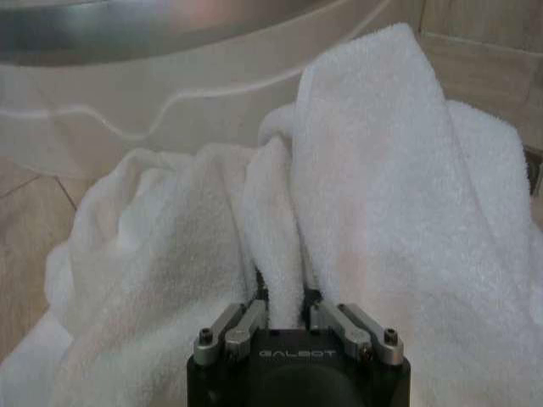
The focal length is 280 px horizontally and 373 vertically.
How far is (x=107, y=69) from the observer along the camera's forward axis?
392mm

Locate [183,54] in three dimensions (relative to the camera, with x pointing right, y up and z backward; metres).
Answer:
(-0.133, 0.169, -0.397)

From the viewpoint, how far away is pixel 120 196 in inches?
11.70

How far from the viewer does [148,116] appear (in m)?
0.418

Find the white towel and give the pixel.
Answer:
(372, 213)

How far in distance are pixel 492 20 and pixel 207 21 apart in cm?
63.5

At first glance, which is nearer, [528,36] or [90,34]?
[90,34]

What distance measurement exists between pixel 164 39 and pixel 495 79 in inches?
24.46

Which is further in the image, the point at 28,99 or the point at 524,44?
the point at 524,44

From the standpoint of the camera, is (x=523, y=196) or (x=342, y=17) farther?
(x=342, y=17)

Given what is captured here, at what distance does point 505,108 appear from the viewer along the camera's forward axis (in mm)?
495

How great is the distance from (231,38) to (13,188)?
418mm

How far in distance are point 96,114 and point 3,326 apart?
237 mm

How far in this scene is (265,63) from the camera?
431 mm

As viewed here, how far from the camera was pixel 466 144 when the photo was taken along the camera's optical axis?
20.6cm

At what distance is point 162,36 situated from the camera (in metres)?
0.381

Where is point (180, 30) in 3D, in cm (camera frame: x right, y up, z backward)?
(-13.3, 18.9, -38.2)

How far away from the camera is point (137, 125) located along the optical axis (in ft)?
1.382
